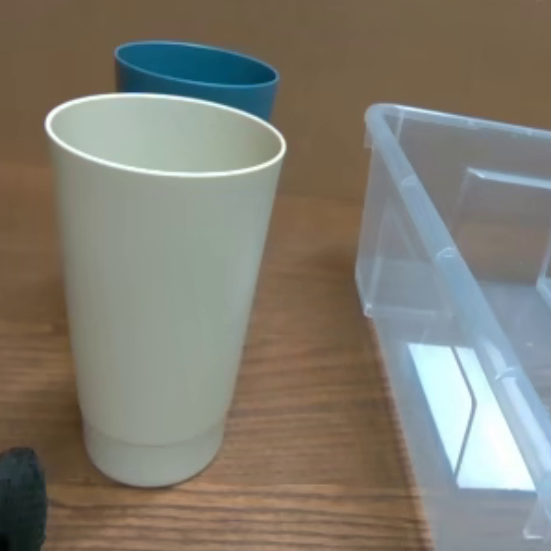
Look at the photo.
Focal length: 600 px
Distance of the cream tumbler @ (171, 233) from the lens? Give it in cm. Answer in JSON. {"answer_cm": 20.9}
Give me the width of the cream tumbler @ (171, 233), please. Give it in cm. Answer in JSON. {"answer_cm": 7.2}
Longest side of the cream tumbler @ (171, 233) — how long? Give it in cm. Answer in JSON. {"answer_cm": 17.7}
